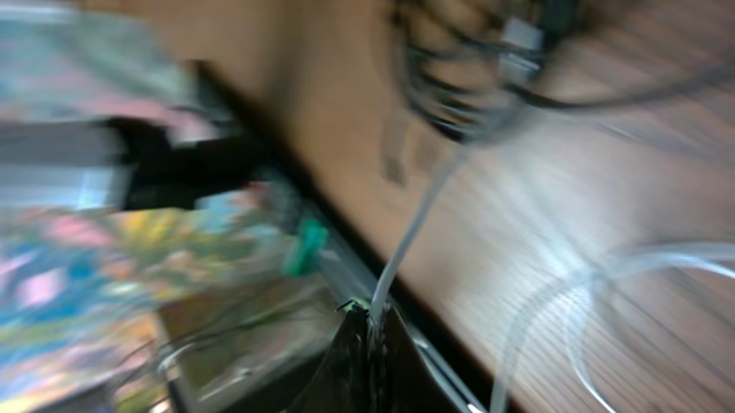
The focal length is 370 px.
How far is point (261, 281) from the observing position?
1.587 m

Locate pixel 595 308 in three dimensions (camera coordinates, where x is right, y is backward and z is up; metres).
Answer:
(0.130, -0.208, -0.058)

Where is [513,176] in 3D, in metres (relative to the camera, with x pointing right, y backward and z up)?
(0.090, -0.225, 0.017)

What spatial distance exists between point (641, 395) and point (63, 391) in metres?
1.809

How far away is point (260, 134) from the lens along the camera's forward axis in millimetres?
423

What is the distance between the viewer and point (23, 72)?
721mm

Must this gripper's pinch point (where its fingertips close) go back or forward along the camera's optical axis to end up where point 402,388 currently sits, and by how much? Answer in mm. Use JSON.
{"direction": "back", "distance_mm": 34}

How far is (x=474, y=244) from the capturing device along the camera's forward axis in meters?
0.258

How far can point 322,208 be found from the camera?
1.210 ft

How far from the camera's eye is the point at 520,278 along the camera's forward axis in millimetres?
238

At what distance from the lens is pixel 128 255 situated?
117.5cm

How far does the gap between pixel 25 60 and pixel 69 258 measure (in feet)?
1.904

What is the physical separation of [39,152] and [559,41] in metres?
0.372

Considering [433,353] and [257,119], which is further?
[257,119]

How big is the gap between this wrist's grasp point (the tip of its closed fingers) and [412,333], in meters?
0.220

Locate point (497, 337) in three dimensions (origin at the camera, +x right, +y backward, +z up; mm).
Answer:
(95, -263, -94)

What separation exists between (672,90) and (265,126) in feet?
1.226

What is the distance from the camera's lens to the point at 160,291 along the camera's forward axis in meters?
1.373

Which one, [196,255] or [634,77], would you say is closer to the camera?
[634,77]

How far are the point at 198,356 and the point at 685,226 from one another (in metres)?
1.450

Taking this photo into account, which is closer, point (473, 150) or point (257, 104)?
point (473, 150)

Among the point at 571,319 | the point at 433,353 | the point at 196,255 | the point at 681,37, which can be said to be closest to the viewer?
the point at 681,37

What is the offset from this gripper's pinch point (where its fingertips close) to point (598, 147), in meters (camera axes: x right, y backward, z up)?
(0.119, -0.092, 0.064)

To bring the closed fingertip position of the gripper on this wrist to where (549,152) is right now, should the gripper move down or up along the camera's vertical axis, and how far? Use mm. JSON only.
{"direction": "up", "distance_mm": 64}

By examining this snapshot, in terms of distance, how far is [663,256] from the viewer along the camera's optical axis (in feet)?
0.584

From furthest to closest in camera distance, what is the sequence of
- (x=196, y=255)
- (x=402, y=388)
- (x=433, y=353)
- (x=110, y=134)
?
(x=196, y=255) > (x=110, y=134) > (x=433, y=353) > (x=402, y=388)

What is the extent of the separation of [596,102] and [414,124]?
0.119m
